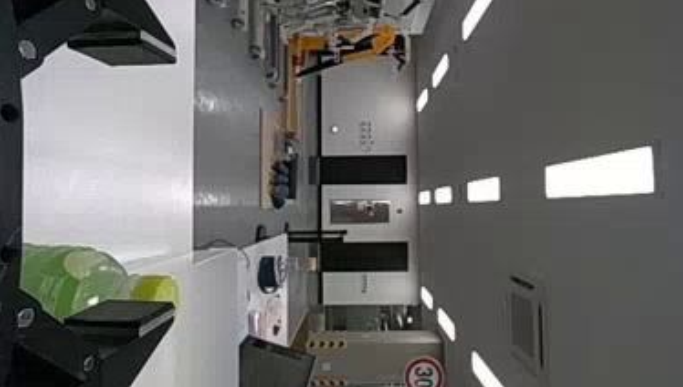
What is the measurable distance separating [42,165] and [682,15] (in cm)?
248.3

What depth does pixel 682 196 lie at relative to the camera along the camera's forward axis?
1751 millimetres

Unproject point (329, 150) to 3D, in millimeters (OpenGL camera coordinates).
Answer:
(-218, 828, -7594)

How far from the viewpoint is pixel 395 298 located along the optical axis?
323.67 inches

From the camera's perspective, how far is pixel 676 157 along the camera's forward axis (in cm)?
177.5

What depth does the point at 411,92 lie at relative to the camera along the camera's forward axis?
840.5 cm

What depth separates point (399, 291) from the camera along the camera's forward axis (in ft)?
27.066

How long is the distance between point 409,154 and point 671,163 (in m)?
6.496

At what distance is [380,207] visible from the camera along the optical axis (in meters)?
8.170

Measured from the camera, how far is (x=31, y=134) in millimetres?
336

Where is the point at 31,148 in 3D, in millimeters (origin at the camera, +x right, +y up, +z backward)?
(-259, 38, -337)

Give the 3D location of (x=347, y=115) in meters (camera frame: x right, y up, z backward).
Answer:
(0.134, 1.525, -7.711)

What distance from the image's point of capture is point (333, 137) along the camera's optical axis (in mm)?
7658

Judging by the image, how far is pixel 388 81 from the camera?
8.154 meters
